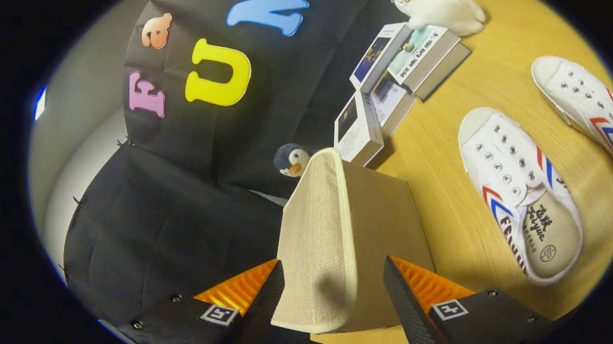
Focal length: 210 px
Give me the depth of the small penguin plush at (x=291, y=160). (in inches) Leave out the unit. 23.1
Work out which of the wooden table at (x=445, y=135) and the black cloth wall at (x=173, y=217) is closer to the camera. wooden table
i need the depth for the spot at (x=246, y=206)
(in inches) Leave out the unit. 44.3
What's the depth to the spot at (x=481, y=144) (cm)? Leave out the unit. 16.8
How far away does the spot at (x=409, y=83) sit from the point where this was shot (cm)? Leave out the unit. 32.6
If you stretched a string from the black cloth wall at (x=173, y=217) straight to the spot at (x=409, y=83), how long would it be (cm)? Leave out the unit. 110.2
